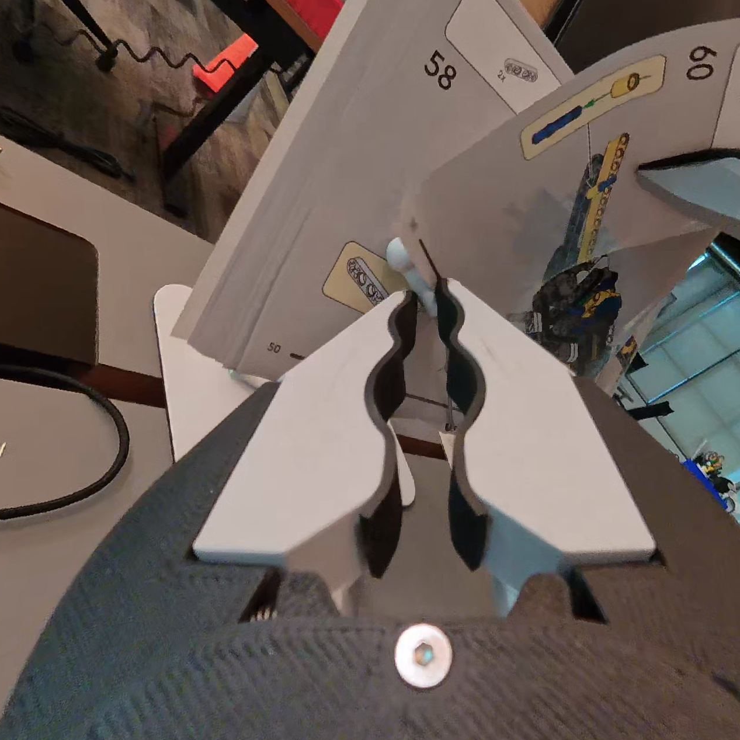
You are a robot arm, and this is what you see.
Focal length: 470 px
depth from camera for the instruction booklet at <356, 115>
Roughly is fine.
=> 0.12m.
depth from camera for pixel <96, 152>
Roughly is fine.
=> 1.54m.
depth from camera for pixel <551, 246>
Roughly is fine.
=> 0.16m.
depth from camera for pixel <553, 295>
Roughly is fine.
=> 0.18m.
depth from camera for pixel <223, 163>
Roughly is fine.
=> 2.24m.
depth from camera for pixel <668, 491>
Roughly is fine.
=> 0.07m.
